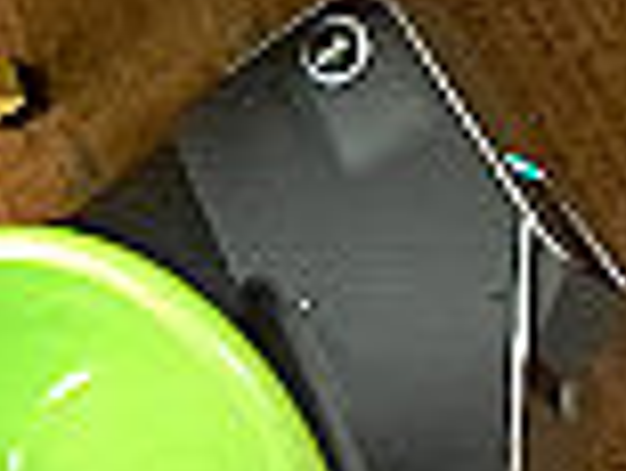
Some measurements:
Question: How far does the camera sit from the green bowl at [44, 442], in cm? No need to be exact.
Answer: approx. 16 cm

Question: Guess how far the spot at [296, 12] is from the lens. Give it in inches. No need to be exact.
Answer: approx. 36 in

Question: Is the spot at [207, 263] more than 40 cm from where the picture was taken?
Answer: yes

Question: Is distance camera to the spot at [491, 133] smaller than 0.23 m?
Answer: no

